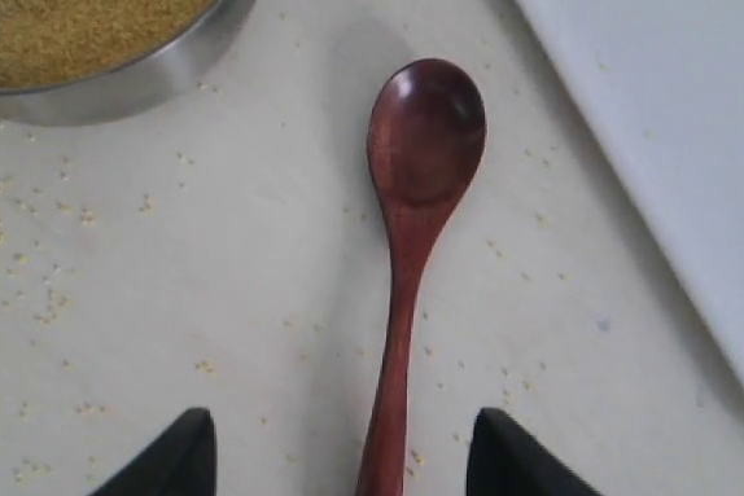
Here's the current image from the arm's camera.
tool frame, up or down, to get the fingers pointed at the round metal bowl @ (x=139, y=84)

up

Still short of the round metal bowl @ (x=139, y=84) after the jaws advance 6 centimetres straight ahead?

yes

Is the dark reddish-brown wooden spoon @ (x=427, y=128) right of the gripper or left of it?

right

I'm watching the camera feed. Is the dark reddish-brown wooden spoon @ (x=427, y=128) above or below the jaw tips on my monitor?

above

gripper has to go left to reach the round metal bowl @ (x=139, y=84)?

yes

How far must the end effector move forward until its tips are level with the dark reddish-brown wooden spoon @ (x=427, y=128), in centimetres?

12.7 centimetres

